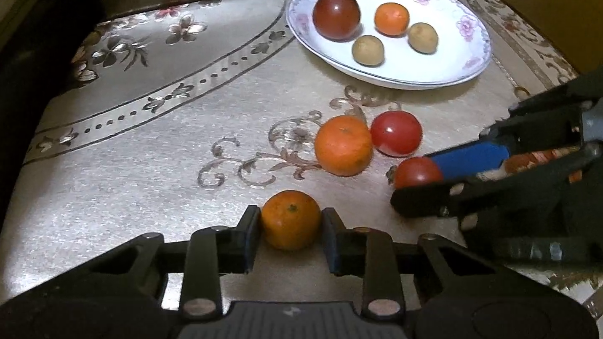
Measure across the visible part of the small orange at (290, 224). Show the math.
Physical size ≈ 2.9 cm
Edges: (290, 190), (290, 252)
Size in the image = 252 - 190 = 62 px
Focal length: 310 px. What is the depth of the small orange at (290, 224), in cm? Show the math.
Distance from the camera = focal length × physical size / size in the image = 310 × 2.9 / 62 = 14.5 cm
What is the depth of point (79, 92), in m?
0.24
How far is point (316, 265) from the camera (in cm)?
15.1
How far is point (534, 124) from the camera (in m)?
0.12
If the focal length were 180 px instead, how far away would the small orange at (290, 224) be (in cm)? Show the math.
Distance from the camera = focal length × physical size / size in the image = 180 × 2.9 / 62 = 8.4 cm
